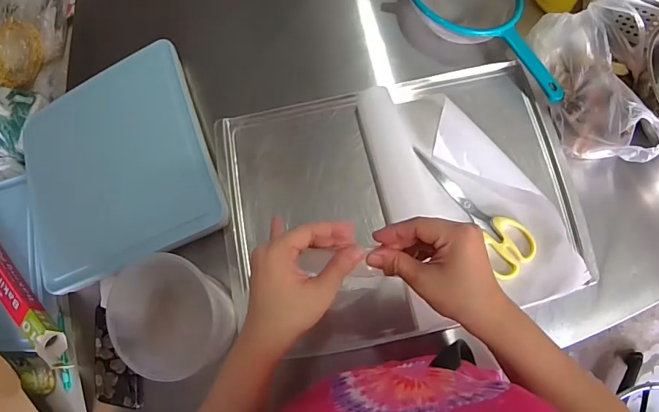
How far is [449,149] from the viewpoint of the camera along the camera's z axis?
54.8cm

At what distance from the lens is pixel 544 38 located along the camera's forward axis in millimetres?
535

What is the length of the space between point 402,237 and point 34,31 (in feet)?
2.552

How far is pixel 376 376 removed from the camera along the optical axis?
35.2 centimetres

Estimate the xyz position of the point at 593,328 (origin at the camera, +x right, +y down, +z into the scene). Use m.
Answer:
(0.339, 0.173, 0.499)

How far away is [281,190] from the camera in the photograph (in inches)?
22.98

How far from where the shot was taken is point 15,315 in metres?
0.534

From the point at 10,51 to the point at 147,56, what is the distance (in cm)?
38.2

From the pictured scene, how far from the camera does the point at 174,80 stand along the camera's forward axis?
22.20 inches

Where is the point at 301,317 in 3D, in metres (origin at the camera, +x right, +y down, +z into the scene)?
(-0.021, 0.087, 0.341)

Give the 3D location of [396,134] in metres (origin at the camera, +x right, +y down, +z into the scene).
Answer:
(0.083, -0.087, 0.547)

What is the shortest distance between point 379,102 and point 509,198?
21.0 centimetres

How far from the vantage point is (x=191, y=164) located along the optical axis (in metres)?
0.537

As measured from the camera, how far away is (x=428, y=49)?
658mm

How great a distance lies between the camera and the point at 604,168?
57.2 cm
